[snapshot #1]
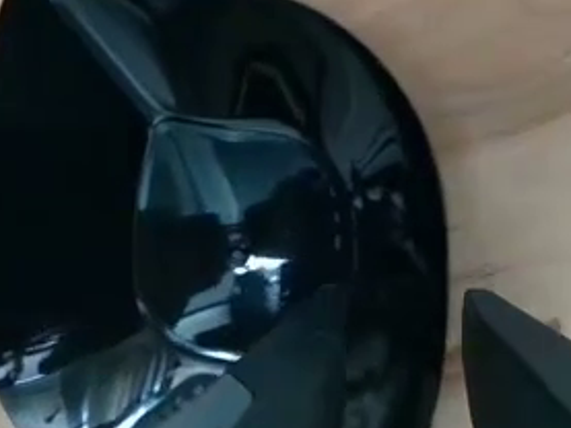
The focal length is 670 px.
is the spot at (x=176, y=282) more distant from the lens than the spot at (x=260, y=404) Yep.
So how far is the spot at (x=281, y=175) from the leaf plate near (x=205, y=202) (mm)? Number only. 15
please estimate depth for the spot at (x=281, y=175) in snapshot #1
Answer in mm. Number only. 115
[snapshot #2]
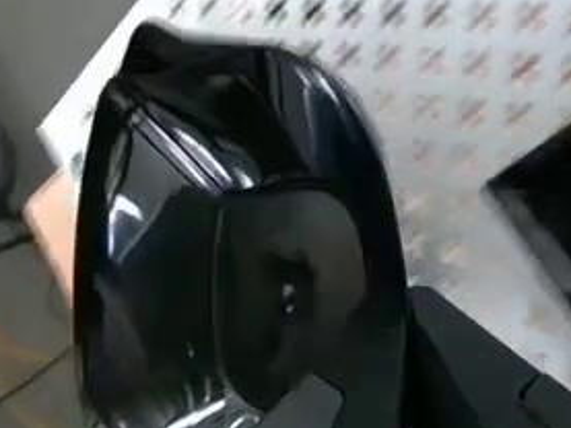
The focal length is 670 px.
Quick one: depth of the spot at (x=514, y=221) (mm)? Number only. 131
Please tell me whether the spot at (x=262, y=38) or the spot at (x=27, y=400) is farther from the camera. spot at (x=27, y=400)
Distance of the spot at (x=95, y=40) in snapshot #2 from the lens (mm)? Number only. 1594
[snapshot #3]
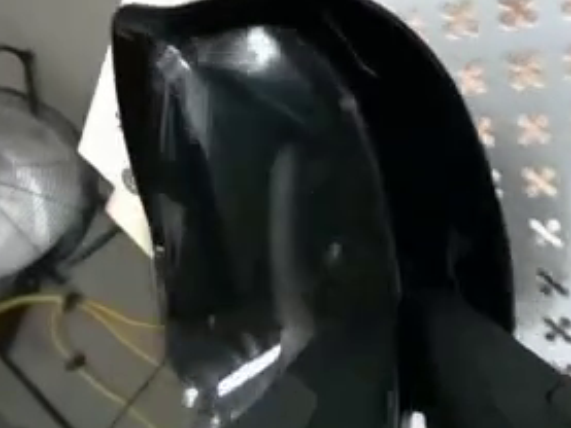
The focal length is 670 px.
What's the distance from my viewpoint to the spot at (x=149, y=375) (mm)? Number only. 1950
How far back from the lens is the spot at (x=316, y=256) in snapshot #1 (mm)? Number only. 115
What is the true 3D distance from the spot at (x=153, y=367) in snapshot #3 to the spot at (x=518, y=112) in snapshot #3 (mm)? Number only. 1896
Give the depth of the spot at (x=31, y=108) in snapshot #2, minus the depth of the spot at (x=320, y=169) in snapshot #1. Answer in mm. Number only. 1628
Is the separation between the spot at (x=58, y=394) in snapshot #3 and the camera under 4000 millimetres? Yep.
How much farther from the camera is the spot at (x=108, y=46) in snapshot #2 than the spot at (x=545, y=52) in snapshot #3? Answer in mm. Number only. 91
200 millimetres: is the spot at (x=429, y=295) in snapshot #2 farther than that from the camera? Nope.
